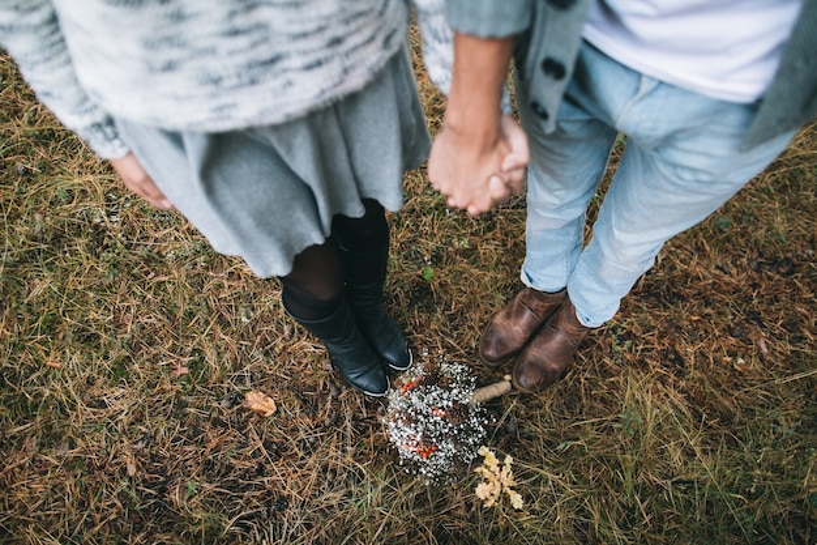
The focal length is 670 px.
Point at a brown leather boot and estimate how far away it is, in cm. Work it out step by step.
Location: (550, 350)
Edges: (521, 391), (574, 309)
Size in pixels = sqrt((574 - 521)^2 + (391 - 309)^2) = 98 px
True size: about 23.5 cm
Distance from the camera = focal length * true size / size in pixels = 670 * 23.5 / 98 = 160.7 cm
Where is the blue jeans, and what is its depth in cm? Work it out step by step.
Location: (640, 187)
Edges: (527, 284), (702, 96)
Size in pixels = sqrt((702 - 527)^2 + (284 - 96)^2) = 257 px
True size: about 41.0 cm
Distance from the camera = focal length * true size / size in pixels = 670 * 41.0 / 257 = 106.9 cm
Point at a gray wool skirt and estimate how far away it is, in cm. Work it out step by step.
Location: (290, 170)
Edges: (172, 201), (426, 131)
Size in pixels = sqrt((426 - 172)^2 + (201 - 131)^2) = 263 px
True size: about 37.7 cm
Distance from the camera = focal length * true size / size in pixels = 670 * 37.7 / 263 = 96.0 cm
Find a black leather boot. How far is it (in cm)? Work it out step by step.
Location: (372, 306)
Edges: (355, 251), (397, 370)
Size in pixels = sqrt((397 - 355)^2 + (370 - 251)^2) = 126 px
True size: about 28.6 cm
Distance from the camera = focal length * true size / size in pixels = 670 * 28.6 / 126 = 152.1 cm
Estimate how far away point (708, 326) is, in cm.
173.4
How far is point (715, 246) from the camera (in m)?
1.837
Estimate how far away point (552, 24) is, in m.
0.838
